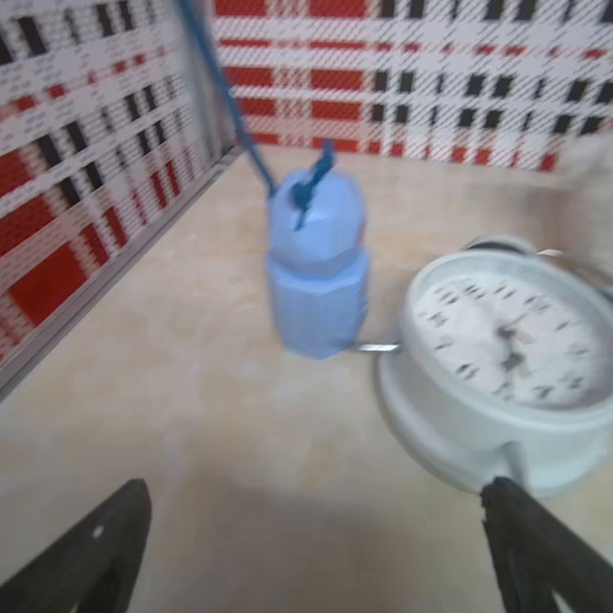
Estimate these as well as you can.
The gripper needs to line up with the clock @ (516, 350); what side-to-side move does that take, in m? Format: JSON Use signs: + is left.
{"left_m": -0.09}
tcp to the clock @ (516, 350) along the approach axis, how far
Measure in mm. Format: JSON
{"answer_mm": 69}
